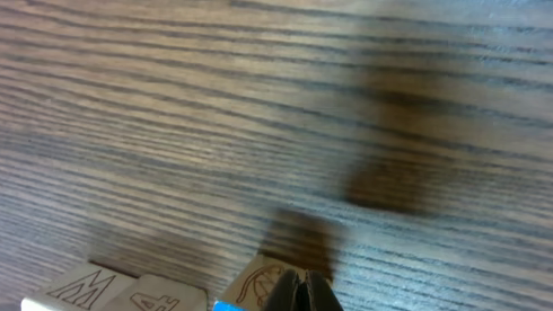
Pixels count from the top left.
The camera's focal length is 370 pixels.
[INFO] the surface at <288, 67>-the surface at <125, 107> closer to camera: the surface at <288, 67>
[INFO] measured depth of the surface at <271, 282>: 12.0 cm
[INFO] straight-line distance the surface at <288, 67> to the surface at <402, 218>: 6.0 cm
